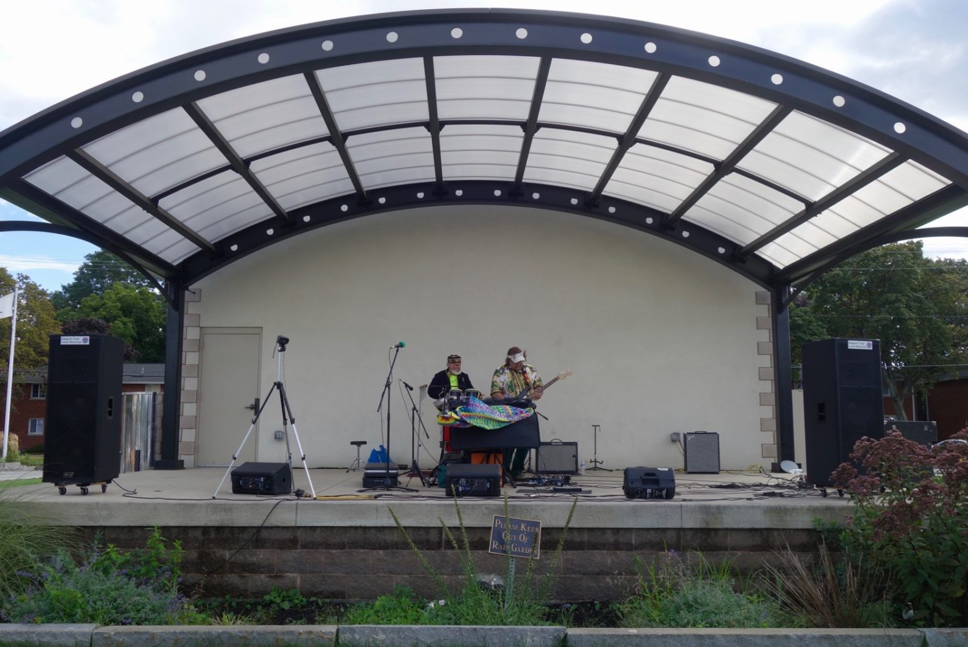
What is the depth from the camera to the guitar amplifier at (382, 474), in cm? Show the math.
Opposite edges: (362, 476), (399, 476)
Physical size across the view: about 35.3 cm
Size in the image = 399 - 362 = 37 px
Focal length: about 750 px
Distance from the camera = focal length * physical size / size in the image = 750 * 35.3 / 37 = 715.5 cm
